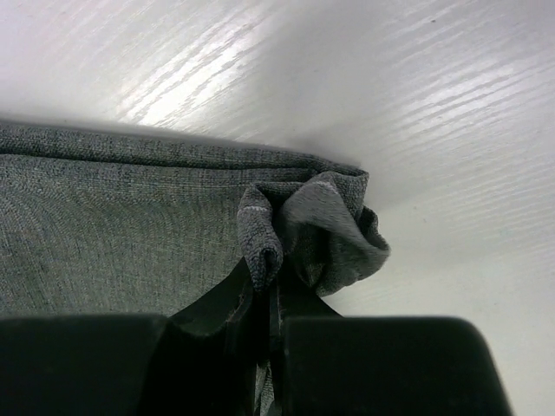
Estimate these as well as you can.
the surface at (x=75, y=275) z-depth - 0.173 m
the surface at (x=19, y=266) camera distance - 0.171 m
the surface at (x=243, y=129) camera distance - 0.135 m
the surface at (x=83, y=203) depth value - 0.147 m
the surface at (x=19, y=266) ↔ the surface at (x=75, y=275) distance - 0.027 m
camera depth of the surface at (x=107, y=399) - 0.029 m
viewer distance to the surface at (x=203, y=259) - 0.161 m
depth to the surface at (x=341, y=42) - 0.115 m
